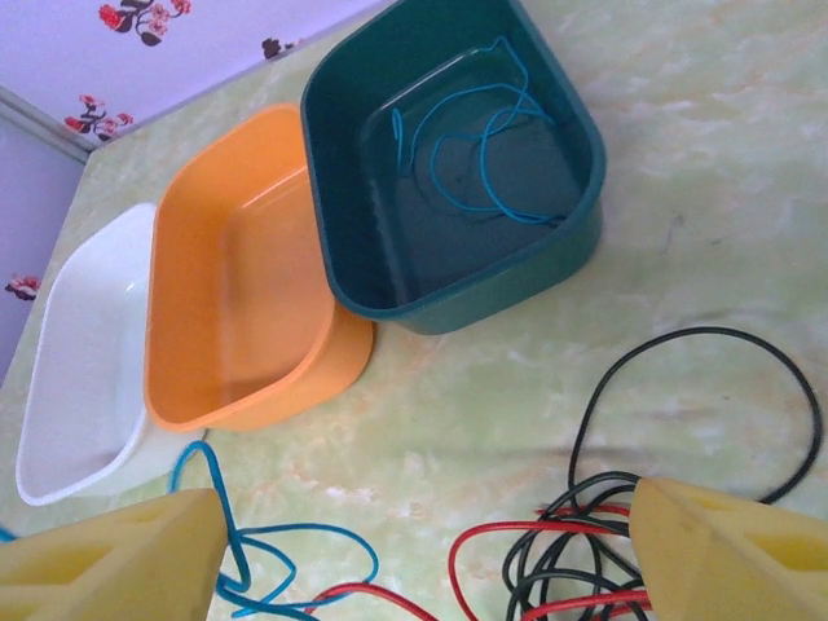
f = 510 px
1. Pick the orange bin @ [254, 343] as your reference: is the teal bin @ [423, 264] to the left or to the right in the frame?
right
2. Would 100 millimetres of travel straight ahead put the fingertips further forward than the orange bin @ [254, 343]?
no
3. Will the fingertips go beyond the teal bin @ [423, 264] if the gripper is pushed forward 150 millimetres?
no
